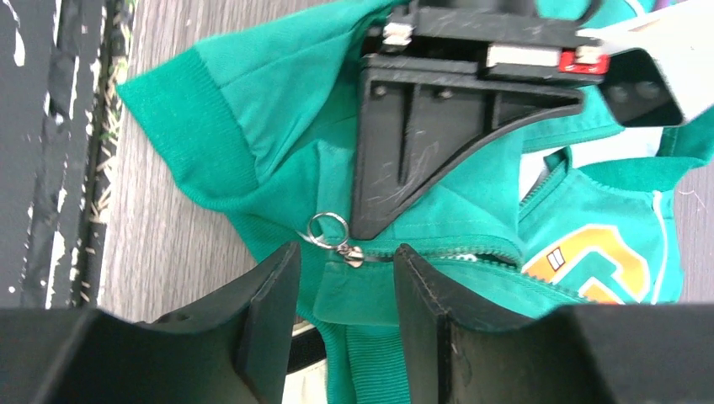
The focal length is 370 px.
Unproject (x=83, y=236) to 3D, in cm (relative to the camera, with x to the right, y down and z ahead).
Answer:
(-13.2, 1.5, 17.7)

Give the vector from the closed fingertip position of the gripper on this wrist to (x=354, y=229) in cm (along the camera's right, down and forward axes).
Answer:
(0.4, -0.7, 2.9)

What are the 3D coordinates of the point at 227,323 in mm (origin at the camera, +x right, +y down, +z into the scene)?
(-23, 22, 67)

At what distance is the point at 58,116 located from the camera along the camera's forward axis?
0.17m

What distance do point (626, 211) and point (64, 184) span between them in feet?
1.17

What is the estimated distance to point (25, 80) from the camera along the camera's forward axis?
165 mm

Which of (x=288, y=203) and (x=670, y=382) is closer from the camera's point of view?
(x=670, y=382)

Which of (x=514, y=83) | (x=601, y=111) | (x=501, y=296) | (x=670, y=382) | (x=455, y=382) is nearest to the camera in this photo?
(x=670, y=382)

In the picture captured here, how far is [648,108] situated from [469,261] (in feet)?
0.37

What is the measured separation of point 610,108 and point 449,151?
0.325ft

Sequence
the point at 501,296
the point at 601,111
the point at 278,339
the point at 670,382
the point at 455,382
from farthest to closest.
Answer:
the point at 601,111 → the point at 501,296 → the point at 278,339 → the point at 455,382 → the point at 670,382

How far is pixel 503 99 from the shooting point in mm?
165

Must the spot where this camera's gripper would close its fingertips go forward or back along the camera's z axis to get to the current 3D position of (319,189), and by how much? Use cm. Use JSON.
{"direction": "forward", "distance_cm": 2.9}

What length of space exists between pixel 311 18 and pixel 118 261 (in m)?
0.15

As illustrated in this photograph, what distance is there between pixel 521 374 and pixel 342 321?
0.489 feet

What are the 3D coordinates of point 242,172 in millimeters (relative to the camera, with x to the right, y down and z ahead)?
(-54, -17, 179)

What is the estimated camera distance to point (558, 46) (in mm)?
147

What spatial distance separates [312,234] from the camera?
7.29 inches

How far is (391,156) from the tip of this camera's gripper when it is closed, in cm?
5.3

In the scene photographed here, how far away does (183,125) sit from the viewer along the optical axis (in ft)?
0.55

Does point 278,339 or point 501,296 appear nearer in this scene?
point 278,339

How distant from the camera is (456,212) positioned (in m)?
0.19

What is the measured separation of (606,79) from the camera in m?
0.18

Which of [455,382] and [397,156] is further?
[397,156]

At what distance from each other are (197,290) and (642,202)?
32.8 centimetres

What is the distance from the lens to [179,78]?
0.16 meters

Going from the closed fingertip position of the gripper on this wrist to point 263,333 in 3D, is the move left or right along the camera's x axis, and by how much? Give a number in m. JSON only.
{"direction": "left", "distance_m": 0.019}
